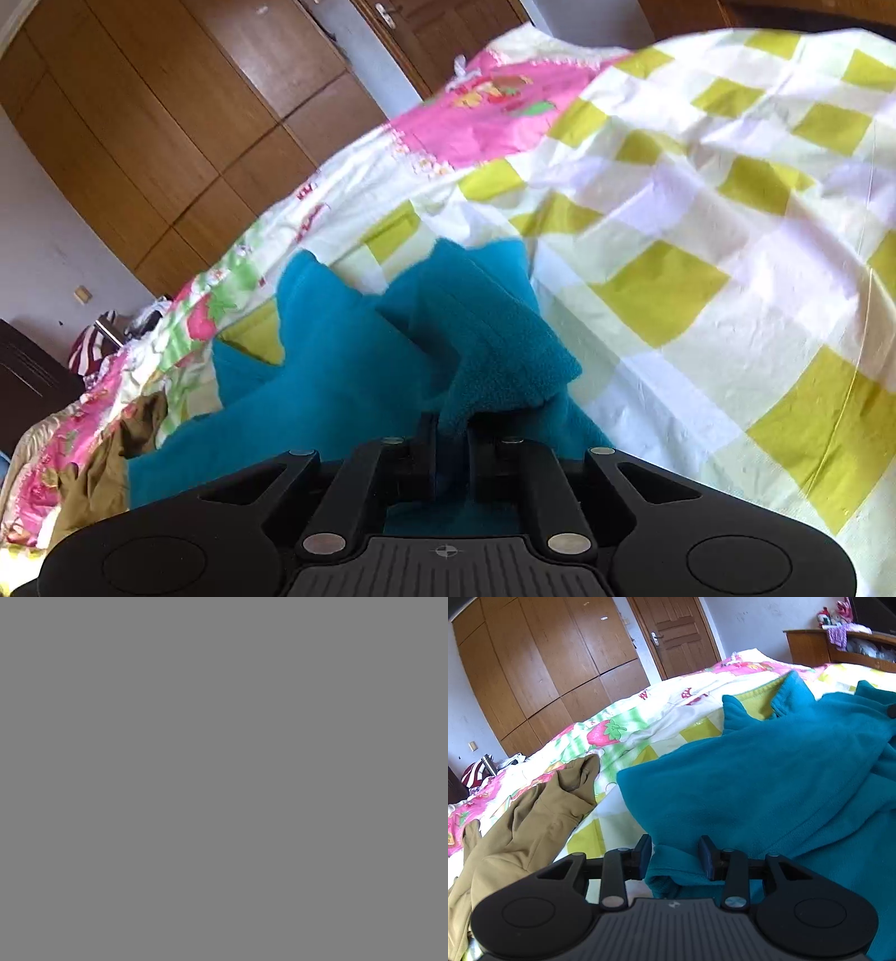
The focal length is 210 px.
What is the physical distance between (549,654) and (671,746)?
196.4cm

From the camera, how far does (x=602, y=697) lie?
5.816ft

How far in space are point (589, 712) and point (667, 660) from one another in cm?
122.5

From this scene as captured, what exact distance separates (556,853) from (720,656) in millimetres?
3029

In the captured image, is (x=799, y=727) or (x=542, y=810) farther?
(x=542, y=810)

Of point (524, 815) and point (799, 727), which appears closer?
point (799, 727)

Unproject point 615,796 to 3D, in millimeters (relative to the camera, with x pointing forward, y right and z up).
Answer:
(280, -80, -6)

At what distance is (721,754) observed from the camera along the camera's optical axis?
0.744 feet

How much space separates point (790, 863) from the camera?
81 millimetres

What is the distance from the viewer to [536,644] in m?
1.250

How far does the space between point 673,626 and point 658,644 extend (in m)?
0.334

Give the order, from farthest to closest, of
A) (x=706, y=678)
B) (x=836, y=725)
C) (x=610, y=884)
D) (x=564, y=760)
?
(x=706, y=678), (x=564, y=760), (x=836, y=725), (x=610, y=884)

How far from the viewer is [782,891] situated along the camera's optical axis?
0.197ft

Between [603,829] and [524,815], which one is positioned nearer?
[603,829]

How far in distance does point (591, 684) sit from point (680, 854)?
6.612 ft

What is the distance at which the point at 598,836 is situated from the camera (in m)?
0.229

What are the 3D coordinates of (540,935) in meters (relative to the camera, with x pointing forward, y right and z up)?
(0.038, -0.037, -0.040)

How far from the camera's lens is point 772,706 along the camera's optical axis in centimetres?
27.0

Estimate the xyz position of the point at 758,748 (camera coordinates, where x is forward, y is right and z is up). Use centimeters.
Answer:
(21.5, 9.5, 4.9)

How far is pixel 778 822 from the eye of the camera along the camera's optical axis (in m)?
0.145

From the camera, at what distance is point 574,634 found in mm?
1344

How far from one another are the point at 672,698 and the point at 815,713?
436 mm

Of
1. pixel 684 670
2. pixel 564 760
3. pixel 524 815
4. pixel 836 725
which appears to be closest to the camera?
pixel 836 725
